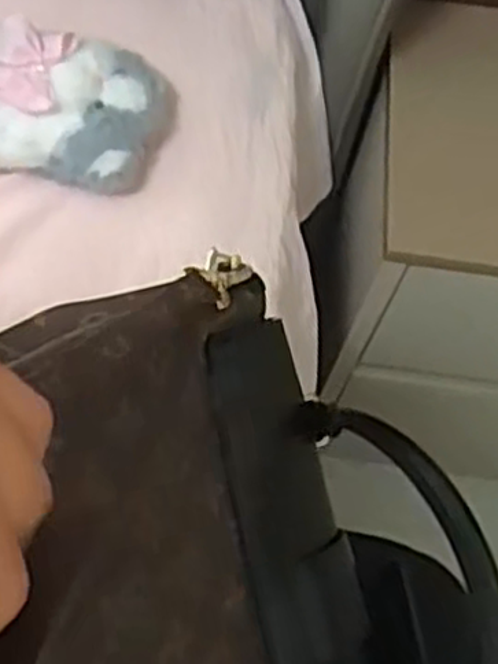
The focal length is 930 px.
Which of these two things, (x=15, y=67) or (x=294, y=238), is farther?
(x=294, y=238)

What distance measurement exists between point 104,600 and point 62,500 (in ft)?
0.121

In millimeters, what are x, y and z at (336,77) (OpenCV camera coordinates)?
(72, -210, 758)

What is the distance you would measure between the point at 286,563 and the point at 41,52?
0.353 metres

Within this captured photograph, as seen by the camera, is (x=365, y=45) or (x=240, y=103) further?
(x=365, y=45)

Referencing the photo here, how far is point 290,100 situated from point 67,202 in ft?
0.650

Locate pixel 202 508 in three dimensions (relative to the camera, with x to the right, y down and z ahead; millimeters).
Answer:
(-19, 67, 367)

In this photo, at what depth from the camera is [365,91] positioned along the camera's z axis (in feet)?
2.586

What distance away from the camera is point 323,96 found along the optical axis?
0.773 metres

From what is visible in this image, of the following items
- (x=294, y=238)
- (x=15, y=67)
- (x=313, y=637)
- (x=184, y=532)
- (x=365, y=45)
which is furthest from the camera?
(x=365, y=45)

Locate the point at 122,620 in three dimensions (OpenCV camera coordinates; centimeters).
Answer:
(-4.3, 9.6, 32.3)

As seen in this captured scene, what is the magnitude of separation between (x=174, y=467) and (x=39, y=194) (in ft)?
0.946

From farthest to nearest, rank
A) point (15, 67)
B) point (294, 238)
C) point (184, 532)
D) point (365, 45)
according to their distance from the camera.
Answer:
point (365, 45)
point (294, 238)
point (15, 67)
point (184, 532)

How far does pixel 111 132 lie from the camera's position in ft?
1.879

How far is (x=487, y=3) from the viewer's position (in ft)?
2.620

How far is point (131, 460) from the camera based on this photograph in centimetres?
33.3

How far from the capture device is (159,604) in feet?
1.111

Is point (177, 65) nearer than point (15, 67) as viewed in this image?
No

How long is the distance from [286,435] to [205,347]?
0.064m

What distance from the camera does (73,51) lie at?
573 mm

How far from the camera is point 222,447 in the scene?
383 mm

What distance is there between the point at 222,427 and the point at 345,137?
1.657 ft

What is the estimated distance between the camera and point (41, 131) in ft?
1.870
